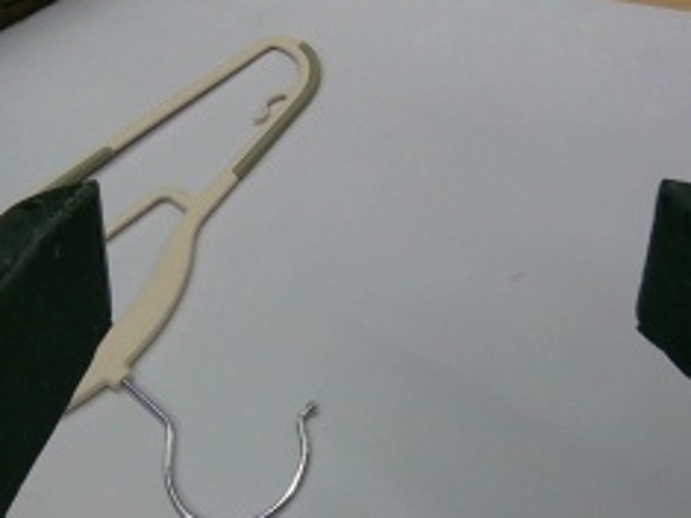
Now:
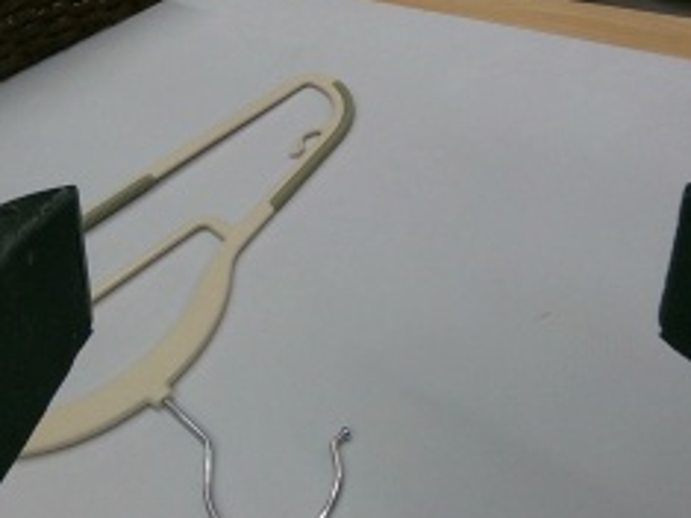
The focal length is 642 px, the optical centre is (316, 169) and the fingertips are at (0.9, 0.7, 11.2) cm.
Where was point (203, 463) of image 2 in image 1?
[163, 445]
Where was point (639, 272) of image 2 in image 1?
[618, 227]
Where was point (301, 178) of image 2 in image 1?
[265, 144]
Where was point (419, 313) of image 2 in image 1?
[388, 280]
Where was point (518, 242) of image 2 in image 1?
[492, 203]
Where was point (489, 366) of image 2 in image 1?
[462, 332]
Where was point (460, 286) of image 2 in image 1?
[431, 251]
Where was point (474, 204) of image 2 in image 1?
[446, 165]
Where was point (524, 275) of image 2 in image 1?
[498, 236]
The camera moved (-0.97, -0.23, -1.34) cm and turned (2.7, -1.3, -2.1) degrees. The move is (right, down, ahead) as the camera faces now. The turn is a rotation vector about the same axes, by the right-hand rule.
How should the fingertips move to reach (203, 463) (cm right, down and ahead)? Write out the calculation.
Match in image 1: (163, 445)
Lens distortion: small
Corrected for the turn = (163, 445) rotated by (-2.7, 1.3, 2.1) degrees = (164, 474)
Parallax in x = 164 − 203 = -39 px
Pixels from centre = 164 − 316 = -152 px
Depth = (focal length × move right − pixels from centre × move ahead) / parallax = (642 × (-0.97) − (-152) × (-1.34)) / (-39) = (-622.74 − 203.68) / (-39) = -826.42 / (-39) = 21.2 cm
Right of the camera = (x − centre x) × depth / focal length = (203 − 316) × 21.2 / 642 = -3.7 cm
Down from the camera = (y − centre y) × depth / focal length = (463 − 169) × 21.2 / 642 = 9.7 cm
Offset = (right, down, depth) − fingertips = (-3.7, 9.7, 21.2) − (0.9, 0.7, 11.2) = (-4.6, 9.0, 10.0) cm
Between the fingers? no
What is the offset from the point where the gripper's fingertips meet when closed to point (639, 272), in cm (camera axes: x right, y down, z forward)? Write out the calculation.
Match in image 1: (618, 227)
Lens distortion: small
Corrected for the turn = (618, 227) rotated by (-2.7, 1.3, 2.1) degrees = (635, 270)
Parallax in x = 635 − 639 = -4 px, too small to triangulate
Depth by eye ≈ 25.8 cm
Right of the camera = (x − centre x) × depth / focal length = (639 − 316) × 25.8 / 642 = 13.0 cm
Down from the camera = (y − centre y) × depth / focal length = (272 − 169) × 25.8 / 642 = 4.1 cm
Offset = (right, down, depth) − fingertips = (13.0, 4.1, 25.8) − (0.9, 0.7, 11.2) = (12.1, 3.4, 14.6) cm
Between the fingers? no
